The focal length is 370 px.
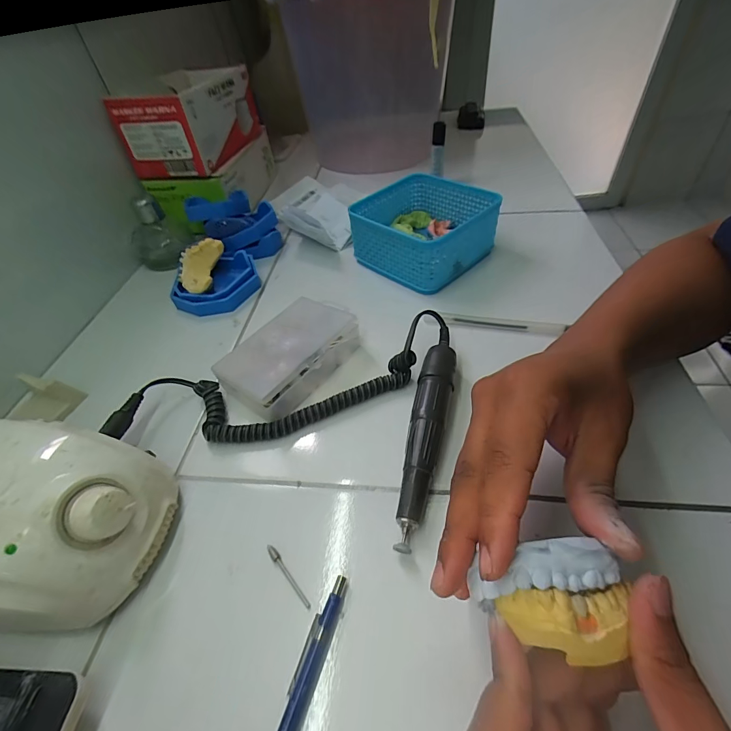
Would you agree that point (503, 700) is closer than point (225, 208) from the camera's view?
Yes

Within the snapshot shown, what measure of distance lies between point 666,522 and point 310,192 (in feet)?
1.753

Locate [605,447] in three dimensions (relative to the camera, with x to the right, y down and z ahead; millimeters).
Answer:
(113, 38, 176)

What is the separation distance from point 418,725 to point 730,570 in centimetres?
19.7

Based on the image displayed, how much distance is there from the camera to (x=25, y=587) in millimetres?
189

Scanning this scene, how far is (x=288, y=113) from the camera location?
92.9 cm

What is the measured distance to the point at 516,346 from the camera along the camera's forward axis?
34.9 cm

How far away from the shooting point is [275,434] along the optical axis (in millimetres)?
296

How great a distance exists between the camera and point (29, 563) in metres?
0.189

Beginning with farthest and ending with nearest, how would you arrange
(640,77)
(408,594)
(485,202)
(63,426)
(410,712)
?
1. (640,77)
2. (485,202)
3. (63,426)
4. (408,594)
5. (410,712)

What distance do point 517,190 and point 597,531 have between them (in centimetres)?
95.7

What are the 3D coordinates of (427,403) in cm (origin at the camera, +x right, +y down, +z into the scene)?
(4.6, 2.8, 27.6)

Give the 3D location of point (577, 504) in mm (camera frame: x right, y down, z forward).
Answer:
(94, 62, 166)

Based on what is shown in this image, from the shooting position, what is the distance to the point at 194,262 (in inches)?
16.78

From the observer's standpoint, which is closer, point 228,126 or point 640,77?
point 228,126

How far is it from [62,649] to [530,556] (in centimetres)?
27.1

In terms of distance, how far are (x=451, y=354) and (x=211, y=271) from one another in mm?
300

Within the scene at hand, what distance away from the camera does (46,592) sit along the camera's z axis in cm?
19.4

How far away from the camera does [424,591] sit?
21.9 centimetres

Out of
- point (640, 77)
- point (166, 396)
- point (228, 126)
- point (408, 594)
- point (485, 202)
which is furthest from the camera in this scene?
point (640, 77)

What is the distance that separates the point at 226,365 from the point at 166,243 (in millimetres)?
261

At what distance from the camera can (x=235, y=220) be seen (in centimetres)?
45.5
